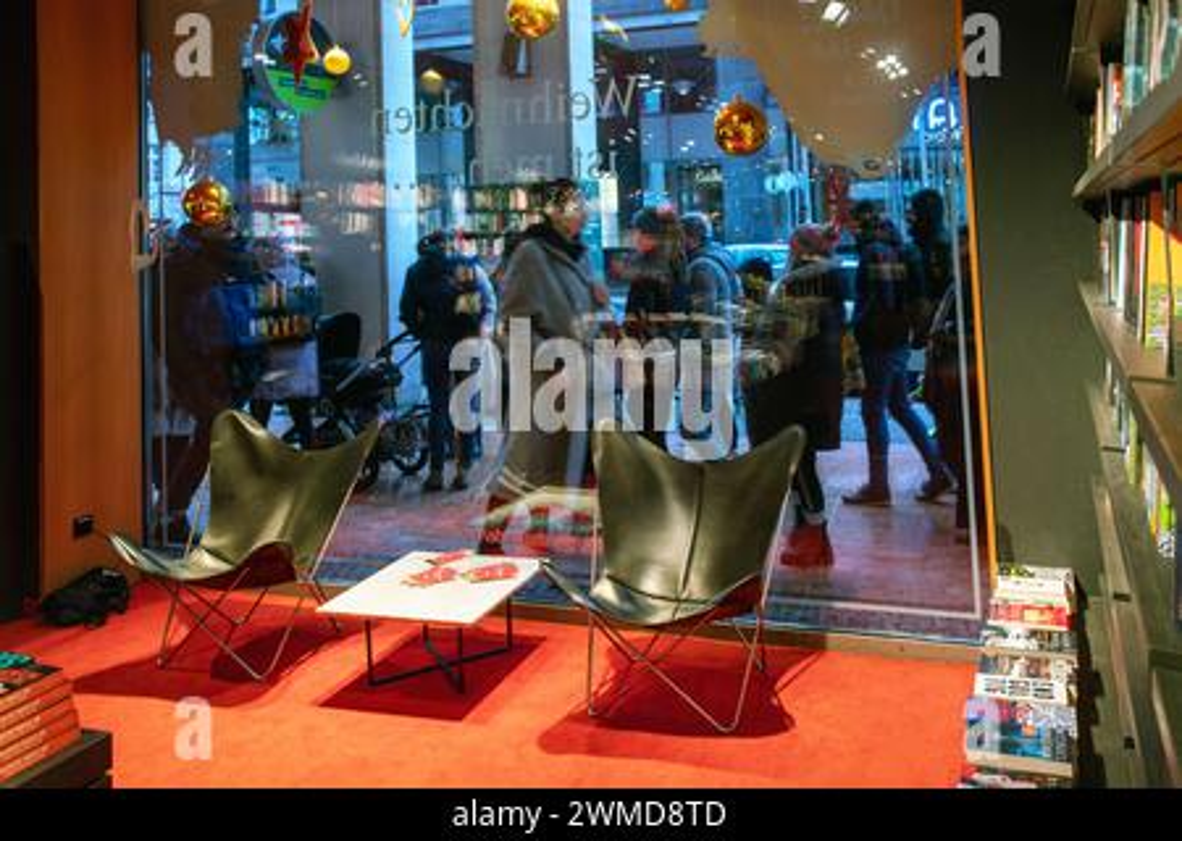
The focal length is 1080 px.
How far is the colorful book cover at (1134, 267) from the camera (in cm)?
252.7
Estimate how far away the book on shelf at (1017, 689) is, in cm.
280.7
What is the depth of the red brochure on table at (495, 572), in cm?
419.9
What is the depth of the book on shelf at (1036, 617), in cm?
330.1
